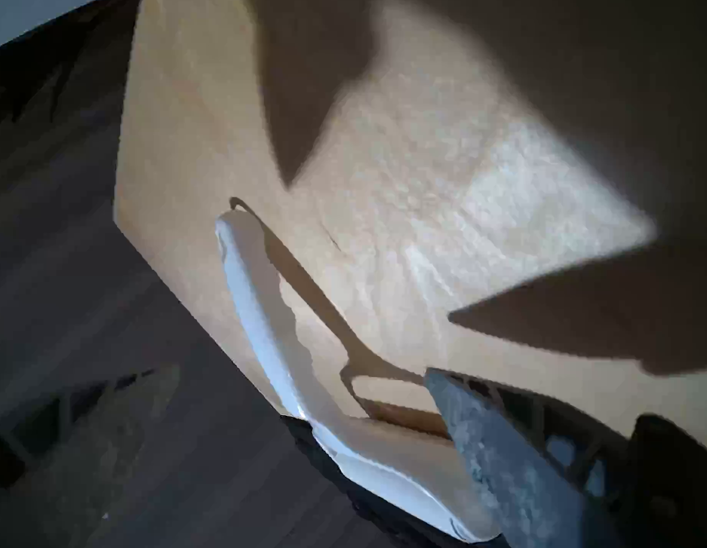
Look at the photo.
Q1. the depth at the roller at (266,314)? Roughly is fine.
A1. 7 inches or so.

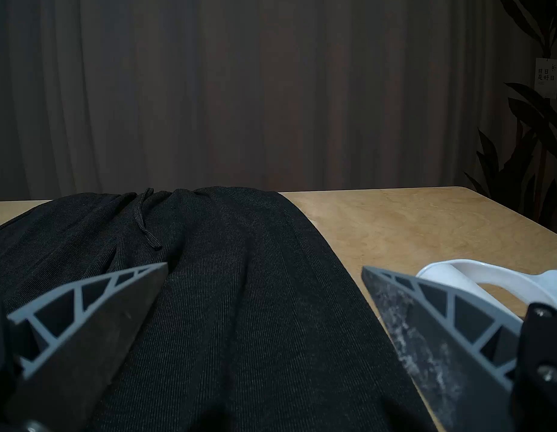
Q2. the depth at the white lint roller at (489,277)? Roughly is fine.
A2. 9 inches or so.

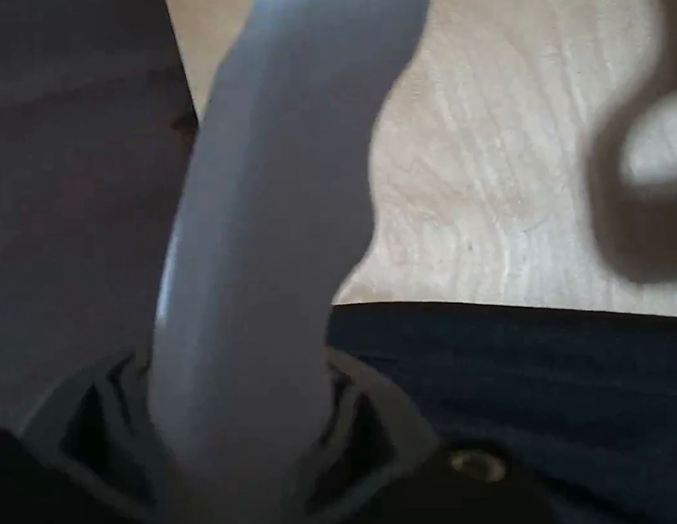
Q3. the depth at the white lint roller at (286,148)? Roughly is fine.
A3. 3 inches or so.

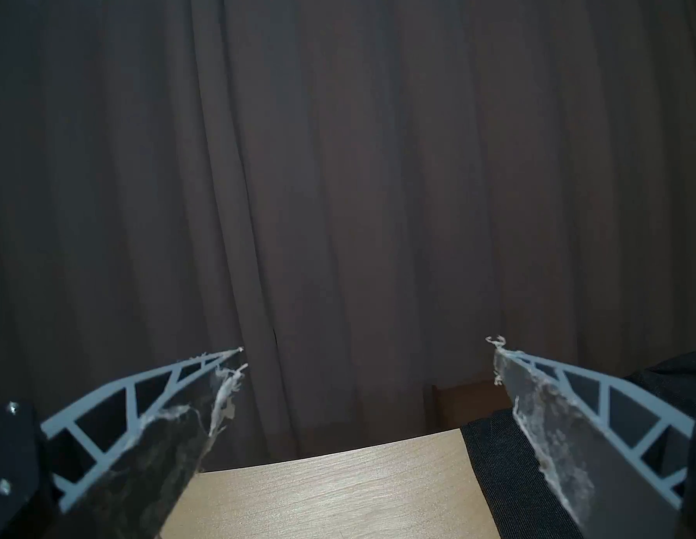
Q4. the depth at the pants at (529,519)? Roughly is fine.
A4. 10 inches or so.

